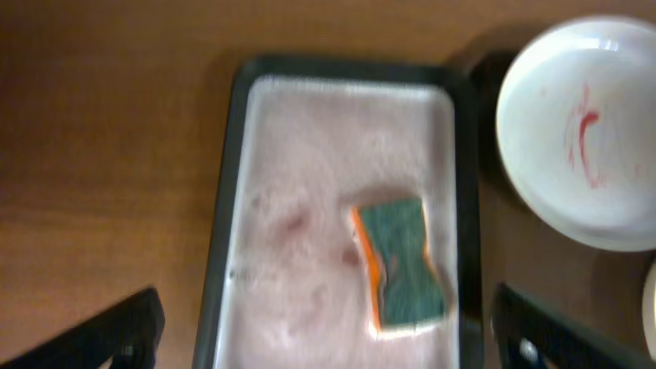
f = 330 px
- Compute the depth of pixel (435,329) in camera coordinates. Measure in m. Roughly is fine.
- about 0.24 m
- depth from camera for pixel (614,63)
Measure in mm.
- about 290 mm
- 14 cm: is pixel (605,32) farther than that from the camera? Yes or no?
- yes
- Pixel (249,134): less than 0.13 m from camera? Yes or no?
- no
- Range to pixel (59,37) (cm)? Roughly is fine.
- about 31 cm
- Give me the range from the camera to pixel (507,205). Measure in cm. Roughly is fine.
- about 28 cm
